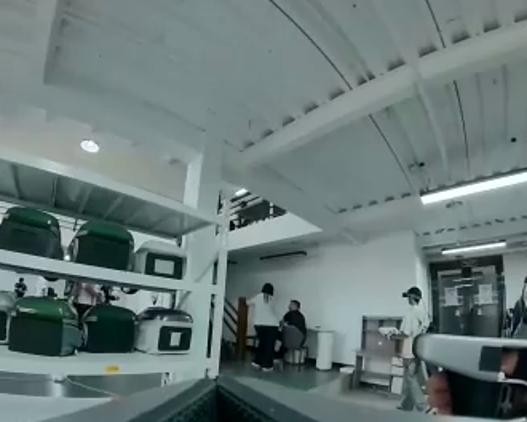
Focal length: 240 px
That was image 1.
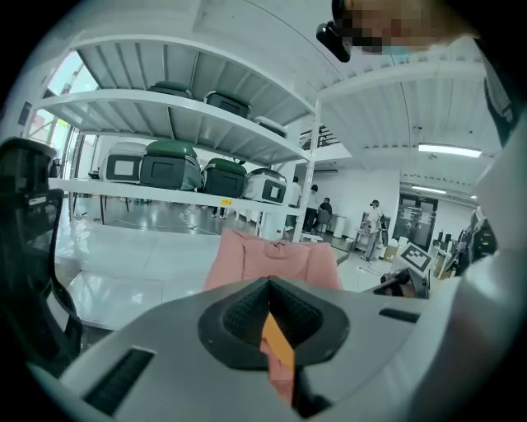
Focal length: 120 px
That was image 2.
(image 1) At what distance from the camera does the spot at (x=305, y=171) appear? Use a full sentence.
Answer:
The spot at (x=305, y=171) has a depth from the camera of 9.4 feet.
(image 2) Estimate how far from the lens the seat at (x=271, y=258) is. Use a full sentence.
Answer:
The seat at (x=271, y=258) has a depth from the camera of 2.0 feet.
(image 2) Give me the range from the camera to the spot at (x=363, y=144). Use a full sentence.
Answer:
Relative to the camera, the spot at (x=363, y=144) sits at a depth of 7.7 feet.
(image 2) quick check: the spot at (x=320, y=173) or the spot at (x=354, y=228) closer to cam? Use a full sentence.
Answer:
When the spot at (x=320, y=173) and the spot at (x=354, y=228) are compared by distance to the camera, the closer is the spot at (x=354, y=228).
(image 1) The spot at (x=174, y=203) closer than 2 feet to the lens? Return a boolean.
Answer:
false
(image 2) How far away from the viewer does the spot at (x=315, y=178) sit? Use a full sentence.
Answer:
The estimated depth of the spot at (x=315, y=178) from the camera is 15.3 feet.
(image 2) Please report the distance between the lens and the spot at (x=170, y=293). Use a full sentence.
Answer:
The estimated depth of the spot at (x=170, y=293) from the camera is 1.3 feet.
